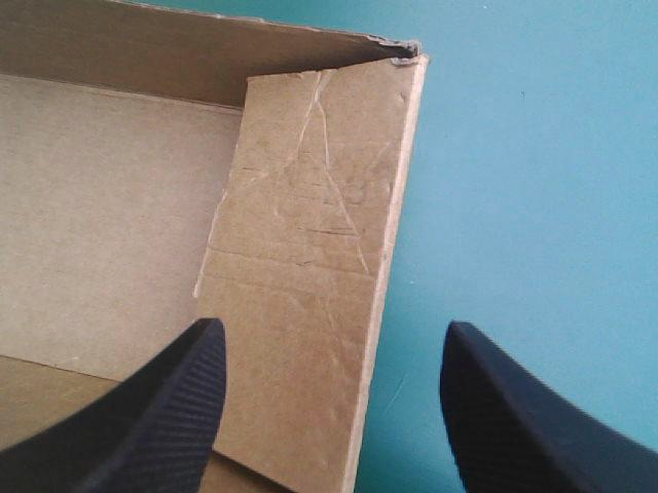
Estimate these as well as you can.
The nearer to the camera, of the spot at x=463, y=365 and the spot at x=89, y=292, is the spot at x=463, y=365.
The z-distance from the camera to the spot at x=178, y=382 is 0.09 m.
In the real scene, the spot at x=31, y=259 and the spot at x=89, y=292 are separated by 0.04 m, point to point.
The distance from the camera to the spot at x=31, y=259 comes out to 0.31 m.
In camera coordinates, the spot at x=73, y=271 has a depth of 0.31 m.
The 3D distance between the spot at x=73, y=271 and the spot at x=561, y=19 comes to 0.34 m.
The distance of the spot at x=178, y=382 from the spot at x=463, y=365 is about 0.06 m.
